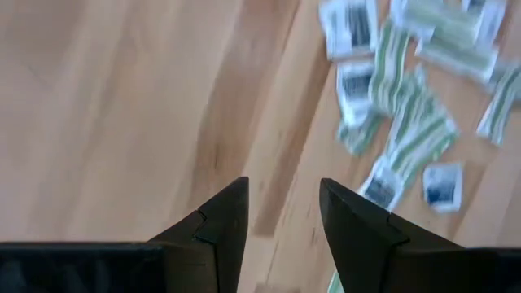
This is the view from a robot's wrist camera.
Say whether the arm needs to shift left or right to align with the packets seen at x=407, y=106.
For the packets seen at x=407, y=106, it's right.
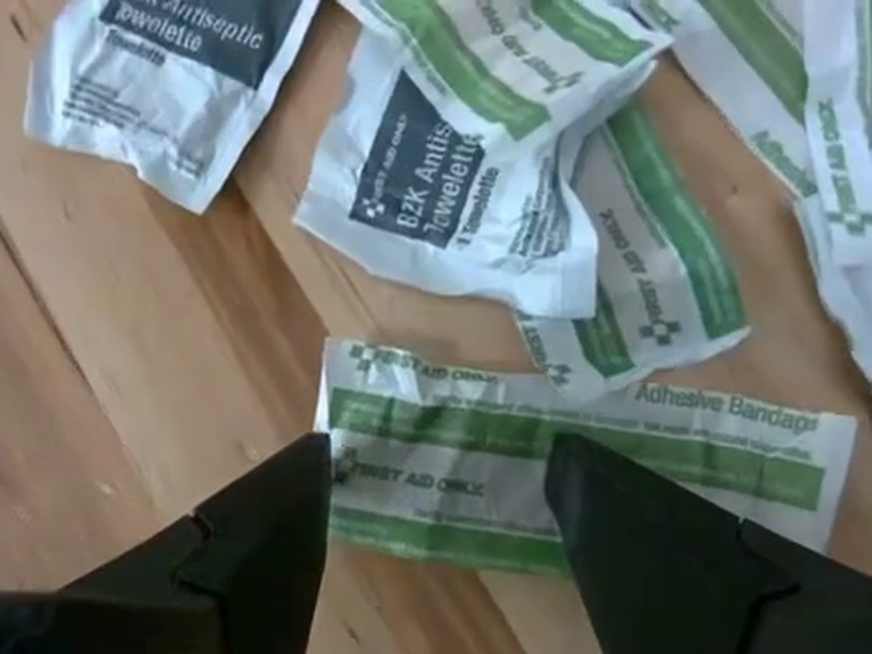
Say whether the arm needs to shift left or right to align with the green-and-white adhesive bandage strip seen at x=689, y=451.
For the green-and-white adhesive bandage strip seen at x=689, y=451, it's right.
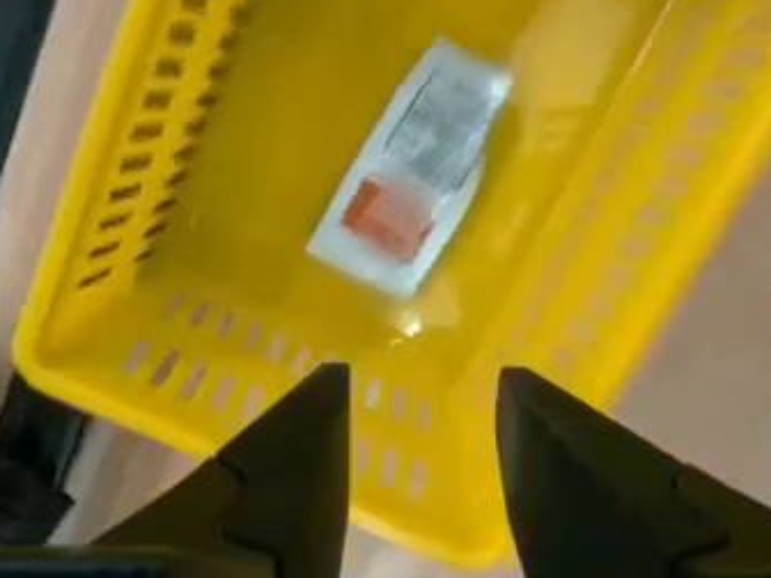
Say whether the arm needs to shift left or right to align with the end yellow tray seen at x=198, y=118.
For the end yellow tray seen at x=198, y=118, it's left.
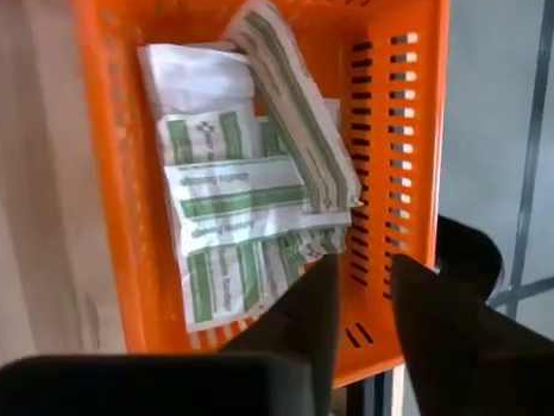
Say whether the arm needs to shift left or right to align with the green-striped strip.
For the green-striped strip, it's left.
